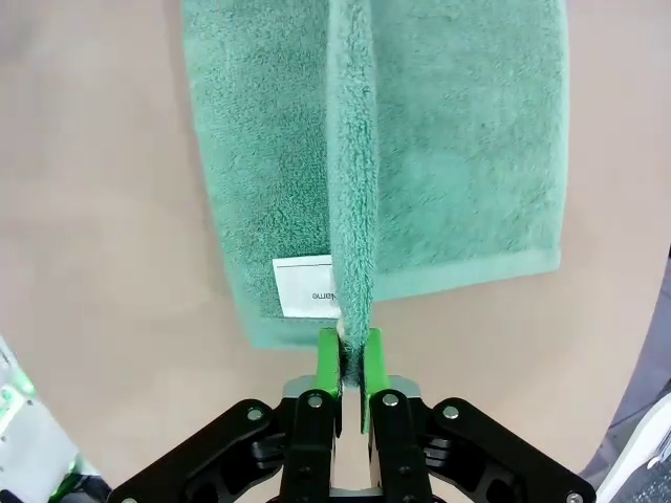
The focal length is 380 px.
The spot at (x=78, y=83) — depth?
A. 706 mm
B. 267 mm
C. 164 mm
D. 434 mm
C
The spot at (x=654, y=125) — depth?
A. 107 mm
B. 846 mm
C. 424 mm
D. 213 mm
D
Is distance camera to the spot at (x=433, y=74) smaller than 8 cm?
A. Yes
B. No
B
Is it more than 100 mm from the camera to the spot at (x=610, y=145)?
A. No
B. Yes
B
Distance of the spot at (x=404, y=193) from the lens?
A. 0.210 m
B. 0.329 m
A
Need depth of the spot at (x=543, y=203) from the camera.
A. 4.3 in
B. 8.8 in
B
